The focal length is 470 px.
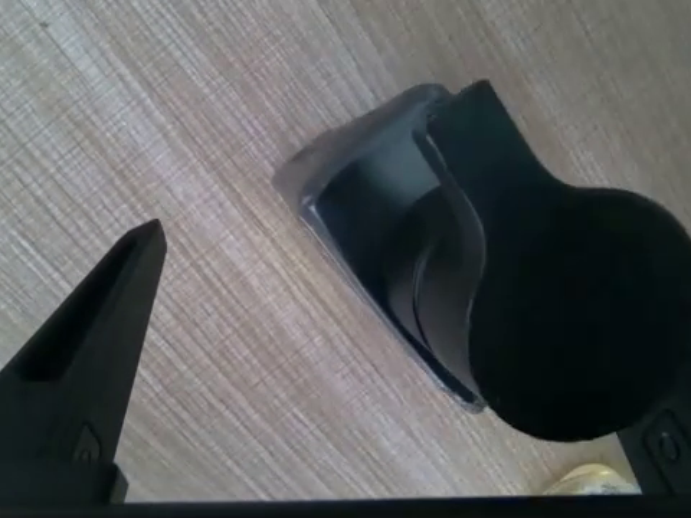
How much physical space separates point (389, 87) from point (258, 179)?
0.063 m

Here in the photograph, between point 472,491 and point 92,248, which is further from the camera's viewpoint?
point 472,491

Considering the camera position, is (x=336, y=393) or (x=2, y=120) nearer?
(x=2, y=120)

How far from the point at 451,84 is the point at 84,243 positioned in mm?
157

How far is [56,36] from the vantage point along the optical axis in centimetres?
15.7

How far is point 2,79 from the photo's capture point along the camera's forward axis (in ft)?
0.510

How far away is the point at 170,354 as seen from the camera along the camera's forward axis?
18.5 centimetres

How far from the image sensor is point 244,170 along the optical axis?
0.180m

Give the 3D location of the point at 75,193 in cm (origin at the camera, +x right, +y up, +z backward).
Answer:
(-10.0, 2.4, -16.7)

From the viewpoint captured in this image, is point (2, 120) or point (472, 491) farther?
point (472, 491)

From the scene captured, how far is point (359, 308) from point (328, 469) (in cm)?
7.5

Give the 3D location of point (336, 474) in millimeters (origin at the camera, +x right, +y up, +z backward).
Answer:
(-4, -97, -212)

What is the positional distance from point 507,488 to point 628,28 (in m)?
0.213

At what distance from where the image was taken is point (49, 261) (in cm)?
16.9

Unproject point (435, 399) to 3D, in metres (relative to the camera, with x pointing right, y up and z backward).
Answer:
(0.040, -0.063, -0.216)

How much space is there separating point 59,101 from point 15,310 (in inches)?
3.14

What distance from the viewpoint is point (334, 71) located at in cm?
18.1

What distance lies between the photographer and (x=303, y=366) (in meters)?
0.199

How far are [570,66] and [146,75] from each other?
0.171m

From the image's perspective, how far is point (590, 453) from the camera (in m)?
0.238

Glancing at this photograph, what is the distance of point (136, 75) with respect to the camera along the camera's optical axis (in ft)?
0.542
